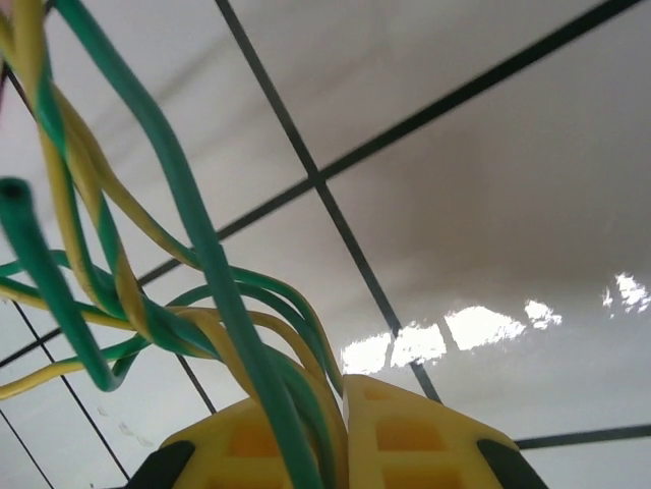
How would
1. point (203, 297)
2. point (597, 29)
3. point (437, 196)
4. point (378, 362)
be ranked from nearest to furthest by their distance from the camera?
point (597, 29)
point (437, 196)
point (378, 362)
point (203, 297)

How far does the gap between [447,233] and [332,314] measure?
0.156 ft

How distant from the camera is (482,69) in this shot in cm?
9.4

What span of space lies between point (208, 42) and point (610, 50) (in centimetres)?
10.4

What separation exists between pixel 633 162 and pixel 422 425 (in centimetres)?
7.4

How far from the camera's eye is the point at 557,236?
99mm

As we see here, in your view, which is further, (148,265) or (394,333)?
(148,265)

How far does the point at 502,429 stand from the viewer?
123mm

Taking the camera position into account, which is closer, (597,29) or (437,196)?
(597,29)

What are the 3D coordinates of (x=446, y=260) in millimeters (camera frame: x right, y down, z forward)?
(34, 3, 113)

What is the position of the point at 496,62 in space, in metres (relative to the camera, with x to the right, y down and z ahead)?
(0.040, -0.043, 0.093)

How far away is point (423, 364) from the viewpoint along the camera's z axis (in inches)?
5.00

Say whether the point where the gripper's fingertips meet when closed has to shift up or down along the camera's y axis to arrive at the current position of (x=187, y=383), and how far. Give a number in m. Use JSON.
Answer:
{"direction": "down", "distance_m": 0.026}

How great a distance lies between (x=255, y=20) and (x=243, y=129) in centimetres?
3.1

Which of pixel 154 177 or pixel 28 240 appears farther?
pixel 154 177

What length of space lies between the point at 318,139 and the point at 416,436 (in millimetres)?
81

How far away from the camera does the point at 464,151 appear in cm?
10.2

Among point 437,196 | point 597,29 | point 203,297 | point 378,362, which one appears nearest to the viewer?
point 597,29

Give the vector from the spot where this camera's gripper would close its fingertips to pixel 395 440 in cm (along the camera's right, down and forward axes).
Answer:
(1.0, 0.0, -2.2)

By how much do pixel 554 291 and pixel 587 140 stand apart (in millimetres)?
38

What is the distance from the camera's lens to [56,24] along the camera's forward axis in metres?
0.142

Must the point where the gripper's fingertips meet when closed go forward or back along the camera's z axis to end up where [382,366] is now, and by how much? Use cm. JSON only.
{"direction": "forward", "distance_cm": 4.0}

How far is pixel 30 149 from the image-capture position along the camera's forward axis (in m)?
0.171

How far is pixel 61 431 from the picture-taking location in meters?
0.247

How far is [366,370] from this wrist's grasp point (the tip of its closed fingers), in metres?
0.046

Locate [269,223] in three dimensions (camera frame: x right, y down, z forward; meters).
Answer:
(-0.019, -0.008, 0.133)

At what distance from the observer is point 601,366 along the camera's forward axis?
10.5cm
